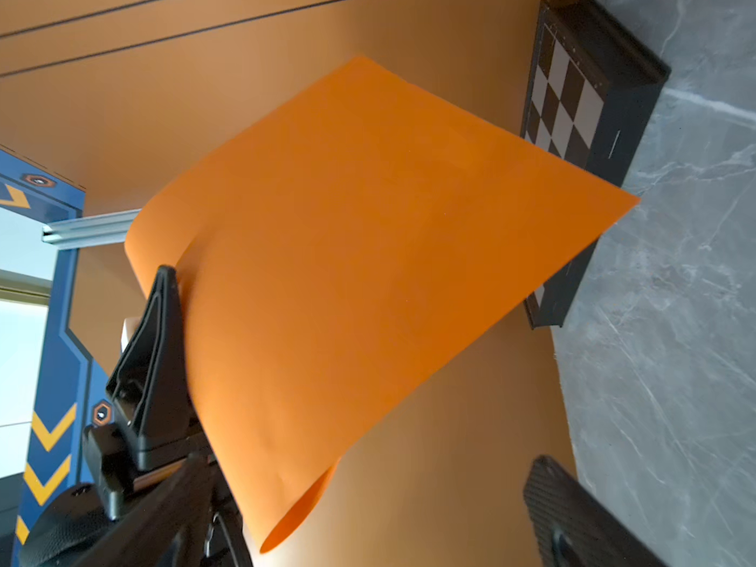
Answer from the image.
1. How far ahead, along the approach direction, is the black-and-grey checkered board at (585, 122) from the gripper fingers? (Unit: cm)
24.7 centimeters
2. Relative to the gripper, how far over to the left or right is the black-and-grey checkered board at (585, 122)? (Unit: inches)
Right 6.7 inches
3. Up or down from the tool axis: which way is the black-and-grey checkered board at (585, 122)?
Up
